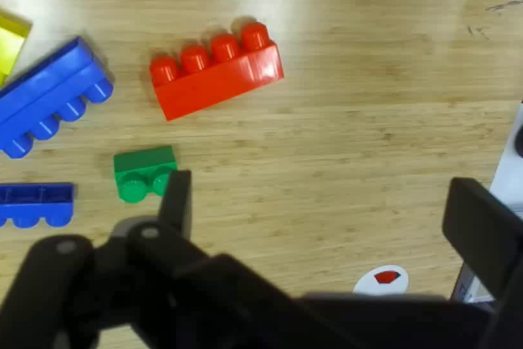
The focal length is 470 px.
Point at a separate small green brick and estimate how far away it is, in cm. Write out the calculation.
Location: (143, 161)
Opposite edges: (115, 180), (176, 170)
Span in pixels = √((176 - 115)² + (180 - 170)²) = 62 px
True span ≈ 6.2 cm
Depth = focal length · true span / span in pixels = 470 · 6.2 / 62 = 47.0 cm
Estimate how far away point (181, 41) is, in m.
0.469
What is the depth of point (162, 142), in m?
0.514
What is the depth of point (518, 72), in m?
0.609
